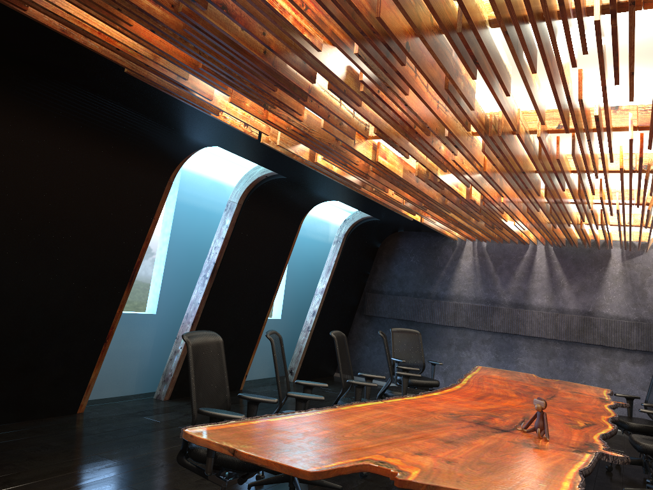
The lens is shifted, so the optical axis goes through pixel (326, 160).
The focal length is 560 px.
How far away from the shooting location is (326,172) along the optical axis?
250 inches

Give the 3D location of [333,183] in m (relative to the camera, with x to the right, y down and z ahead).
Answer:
(0.09, 0.30, 7.48)

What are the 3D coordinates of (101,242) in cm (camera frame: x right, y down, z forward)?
(-236, 86, 587)

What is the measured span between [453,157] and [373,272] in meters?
6.93

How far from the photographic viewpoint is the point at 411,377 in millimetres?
8066

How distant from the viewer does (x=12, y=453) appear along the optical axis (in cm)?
465

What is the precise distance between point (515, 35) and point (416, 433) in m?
2.39

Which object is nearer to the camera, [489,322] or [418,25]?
[418,25]

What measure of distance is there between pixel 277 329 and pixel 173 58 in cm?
799

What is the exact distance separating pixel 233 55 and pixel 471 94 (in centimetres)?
161

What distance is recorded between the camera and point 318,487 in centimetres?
470

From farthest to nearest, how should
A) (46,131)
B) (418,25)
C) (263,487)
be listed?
1. (46,131)
2. (263,487)
3. (418,25)

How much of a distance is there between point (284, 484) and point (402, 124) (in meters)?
3.14

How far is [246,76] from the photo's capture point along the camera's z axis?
3.75 metres

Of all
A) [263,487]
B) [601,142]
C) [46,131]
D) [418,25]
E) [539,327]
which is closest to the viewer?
[418,25]

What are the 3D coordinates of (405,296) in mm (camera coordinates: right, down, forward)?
(1599, 2723, 11261)

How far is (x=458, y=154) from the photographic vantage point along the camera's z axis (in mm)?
5311

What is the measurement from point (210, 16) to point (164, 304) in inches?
236

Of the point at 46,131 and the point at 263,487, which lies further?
the point at 46,131

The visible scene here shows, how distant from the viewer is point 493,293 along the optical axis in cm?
1051

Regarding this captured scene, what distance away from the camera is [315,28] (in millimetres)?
3166

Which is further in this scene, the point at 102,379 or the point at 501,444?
the point at 102,379

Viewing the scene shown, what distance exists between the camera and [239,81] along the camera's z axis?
3.82 metres
